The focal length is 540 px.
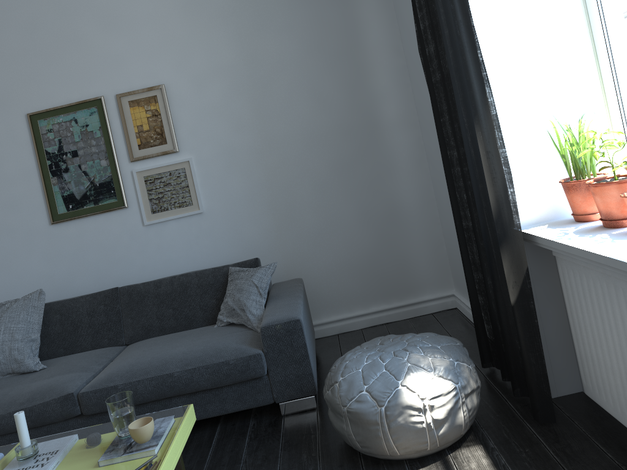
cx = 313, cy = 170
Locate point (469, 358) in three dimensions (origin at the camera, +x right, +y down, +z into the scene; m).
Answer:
(0.68, 0.81, 2.34)

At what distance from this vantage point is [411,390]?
210cm

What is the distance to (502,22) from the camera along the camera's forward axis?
7.76 feet

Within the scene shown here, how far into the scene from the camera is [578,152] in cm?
228

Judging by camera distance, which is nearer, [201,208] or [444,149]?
[444,149]

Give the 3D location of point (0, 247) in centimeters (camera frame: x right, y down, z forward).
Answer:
(-225, 55, 388)

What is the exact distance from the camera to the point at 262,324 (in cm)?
278

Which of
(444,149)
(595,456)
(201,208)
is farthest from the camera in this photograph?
(201,208)

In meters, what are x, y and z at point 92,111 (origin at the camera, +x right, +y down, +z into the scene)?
(-1.59, -0.43, 3.88)

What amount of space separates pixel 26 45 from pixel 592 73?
3.65 m

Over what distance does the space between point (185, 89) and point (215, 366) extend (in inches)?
79.0

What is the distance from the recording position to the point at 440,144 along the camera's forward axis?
274 centimetres

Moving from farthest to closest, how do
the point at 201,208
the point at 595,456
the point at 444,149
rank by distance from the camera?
1. the point at 201,208
2. the point at 444,149
3. the point at 595,456

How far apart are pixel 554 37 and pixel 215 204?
248cm

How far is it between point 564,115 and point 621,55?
12.7 inches

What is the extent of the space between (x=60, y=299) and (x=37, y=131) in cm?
122

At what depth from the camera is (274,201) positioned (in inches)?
154

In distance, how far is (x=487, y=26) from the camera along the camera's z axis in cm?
236

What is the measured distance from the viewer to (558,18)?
7.77 ft

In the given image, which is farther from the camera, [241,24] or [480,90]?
[241,24]

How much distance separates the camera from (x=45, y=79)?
3.88m

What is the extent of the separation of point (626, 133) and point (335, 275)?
2.20 metres

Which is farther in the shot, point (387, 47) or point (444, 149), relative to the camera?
point (387, 47)
